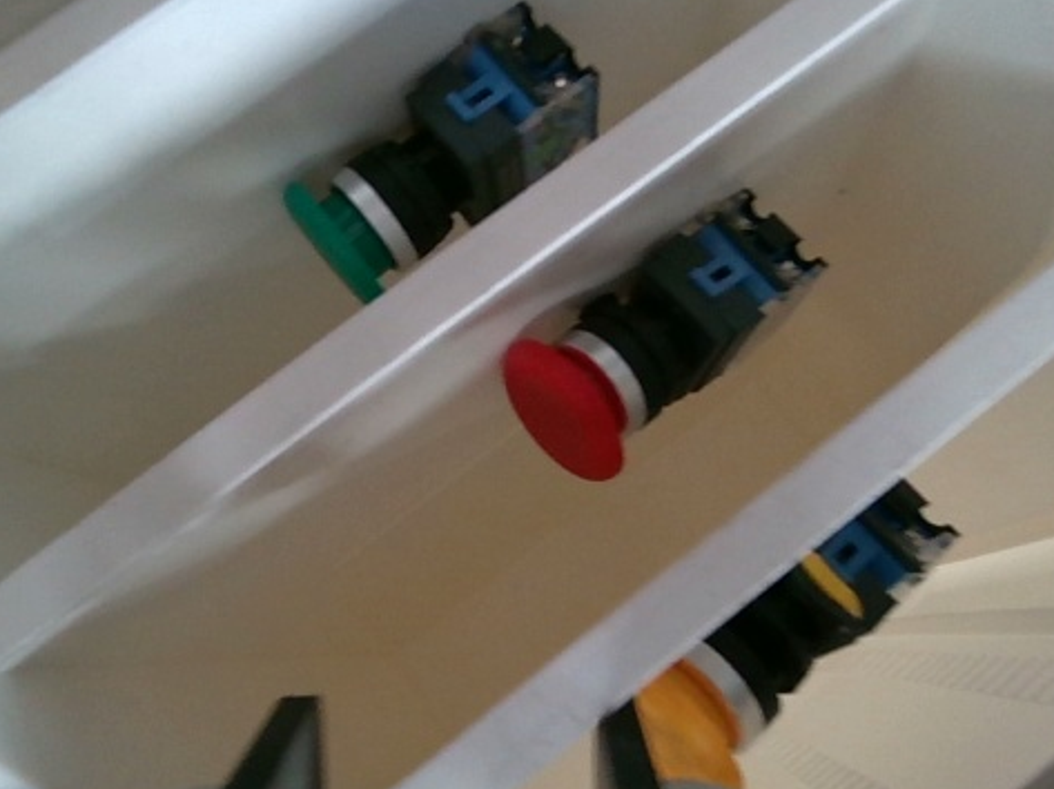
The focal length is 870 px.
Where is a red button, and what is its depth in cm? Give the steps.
Pixel: (567, 406)
Edge pixels: (514, 344), (620, 467)
Span in the image = sqrt((620 - 514)^2 + (467 - 344)^2) = 162 px
Physical span ≈ 3.6 cm
Distance from the camera = focal length * physical span / span in the image = 870 * 3.6 / 162 = 19.3 cm
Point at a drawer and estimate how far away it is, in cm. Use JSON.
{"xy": [1046, 515], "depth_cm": 29.3}
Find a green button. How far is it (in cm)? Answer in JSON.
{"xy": [346, 237], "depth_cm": 20.4}
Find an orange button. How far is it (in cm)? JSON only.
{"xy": [729, 698], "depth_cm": 15.6}
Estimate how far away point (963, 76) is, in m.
0.202
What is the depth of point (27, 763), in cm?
15.0
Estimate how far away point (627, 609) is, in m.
0.133
